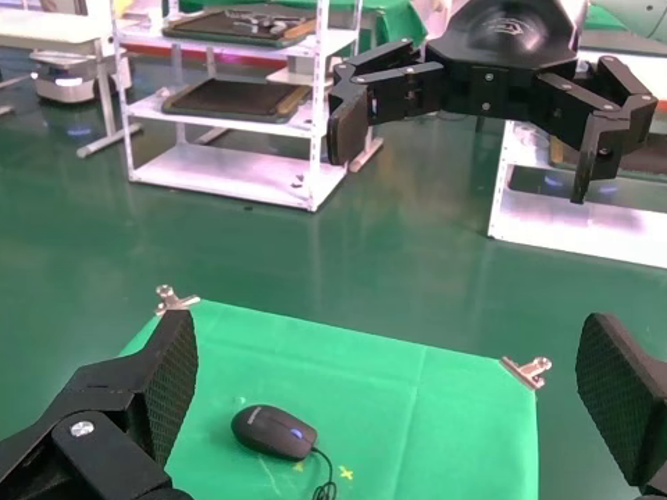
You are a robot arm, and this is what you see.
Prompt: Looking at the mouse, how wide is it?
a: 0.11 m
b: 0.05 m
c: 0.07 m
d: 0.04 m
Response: b

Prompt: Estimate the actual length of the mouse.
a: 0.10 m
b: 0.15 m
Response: a

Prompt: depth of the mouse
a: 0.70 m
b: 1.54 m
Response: a

